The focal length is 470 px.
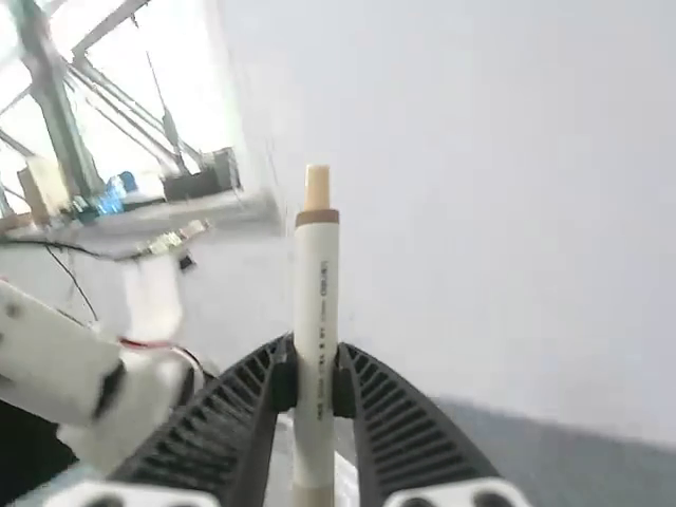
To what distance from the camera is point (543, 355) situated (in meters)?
0.481

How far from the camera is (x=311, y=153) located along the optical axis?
621 mm

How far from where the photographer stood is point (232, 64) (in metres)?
0.674

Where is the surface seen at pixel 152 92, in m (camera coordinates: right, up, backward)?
(-0.445, 0.367, -1.087)

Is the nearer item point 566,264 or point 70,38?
point 566,264

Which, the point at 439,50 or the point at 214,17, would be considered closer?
the point at 439,50

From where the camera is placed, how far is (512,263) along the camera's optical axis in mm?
478

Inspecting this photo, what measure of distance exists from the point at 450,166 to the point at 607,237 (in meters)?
0.163

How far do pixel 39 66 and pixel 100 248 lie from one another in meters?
0.780

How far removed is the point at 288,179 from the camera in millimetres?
659

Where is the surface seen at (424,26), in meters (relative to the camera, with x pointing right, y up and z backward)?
(0.076, 0.228, -0.480)

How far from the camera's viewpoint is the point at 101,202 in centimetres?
105.4

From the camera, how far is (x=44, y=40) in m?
1.439

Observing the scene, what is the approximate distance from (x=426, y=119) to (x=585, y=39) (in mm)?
161

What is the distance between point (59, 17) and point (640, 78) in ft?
4.976

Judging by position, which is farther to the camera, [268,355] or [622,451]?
[622,451]

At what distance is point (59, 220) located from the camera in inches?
49.52
